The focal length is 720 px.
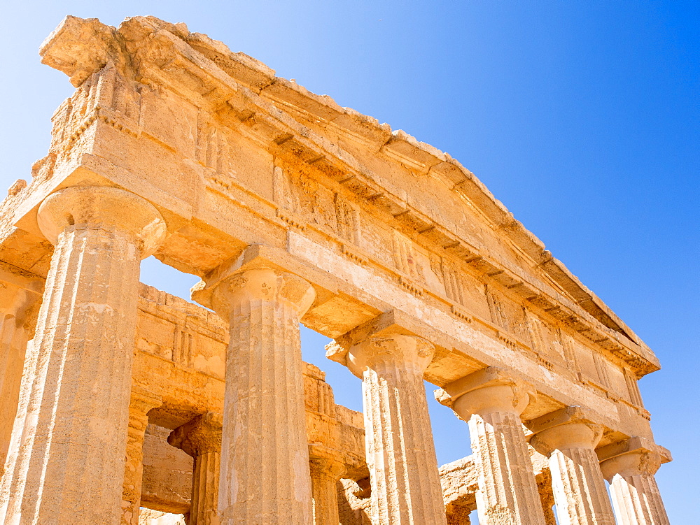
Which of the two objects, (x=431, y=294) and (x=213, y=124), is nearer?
(x=213, y=124)

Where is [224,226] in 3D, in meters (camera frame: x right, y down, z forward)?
(-1.48, -0.42, 8.56)

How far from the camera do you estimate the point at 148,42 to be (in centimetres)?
888

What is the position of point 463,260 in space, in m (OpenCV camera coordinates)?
(2.01, -0.04, 12.88)

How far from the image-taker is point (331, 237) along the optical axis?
1013cm

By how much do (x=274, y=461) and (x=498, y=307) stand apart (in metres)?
6.95

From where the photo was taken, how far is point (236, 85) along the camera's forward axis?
9.58 m

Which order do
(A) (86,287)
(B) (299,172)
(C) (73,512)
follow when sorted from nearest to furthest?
(C) (73,512)
(A) (86,287)
(B) (299,172)

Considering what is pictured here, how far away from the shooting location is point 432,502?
9.27 meters

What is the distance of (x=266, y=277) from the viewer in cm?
873

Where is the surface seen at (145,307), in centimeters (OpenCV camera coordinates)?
(-345, 75, 1220)

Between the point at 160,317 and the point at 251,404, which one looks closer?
the point at 251,404

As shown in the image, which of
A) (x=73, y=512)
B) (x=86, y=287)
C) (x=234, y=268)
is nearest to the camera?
(x=73, y=512)

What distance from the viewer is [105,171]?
24.6 ft

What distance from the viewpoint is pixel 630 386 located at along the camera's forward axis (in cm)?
1647

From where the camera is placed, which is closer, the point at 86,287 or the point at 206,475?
the point at 86,287

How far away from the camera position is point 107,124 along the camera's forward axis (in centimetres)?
800

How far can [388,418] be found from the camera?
32.3ft

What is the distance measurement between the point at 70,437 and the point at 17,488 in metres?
0.53

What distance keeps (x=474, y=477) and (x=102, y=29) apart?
42.3ft

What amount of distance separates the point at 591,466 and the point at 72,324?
34.2ft

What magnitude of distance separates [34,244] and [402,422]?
5164 mm

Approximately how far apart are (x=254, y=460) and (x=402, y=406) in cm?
301
